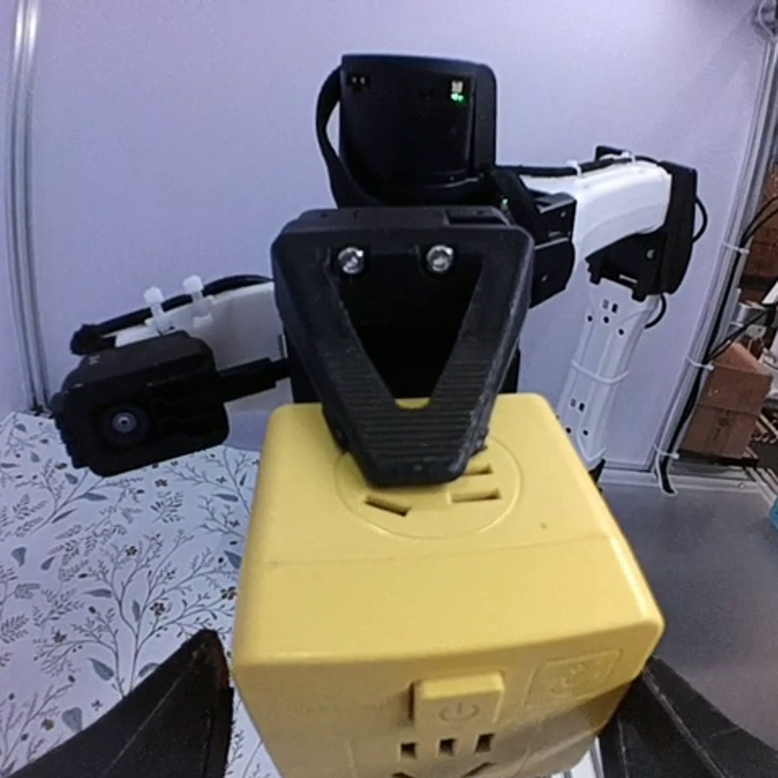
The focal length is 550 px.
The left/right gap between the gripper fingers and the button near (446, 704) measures 4mm right.
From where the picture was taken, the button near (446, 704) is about 64mm away.
